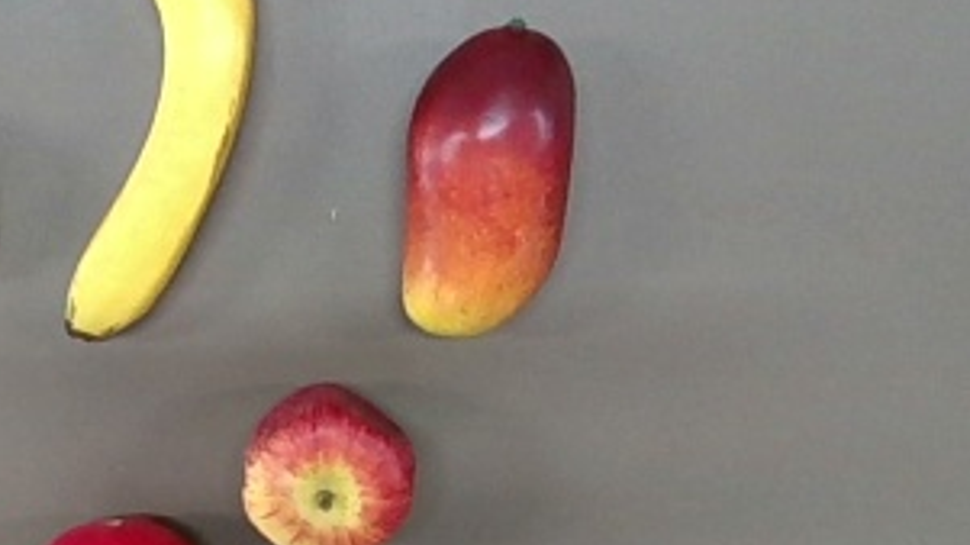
Question: depth from camera for the fruit at x=491, y=124
Report lengths in millimetres.
Answer: 453 millimeters

Question: How much does the fruit at x=491, y=124 measure along its longest side? Report lengths in millimetres.
Answer: 114 millimeters

Question: Test: the fruit at x=491, y=124 width greater than 130 millimeters? Answer yes or no.
Answer: no

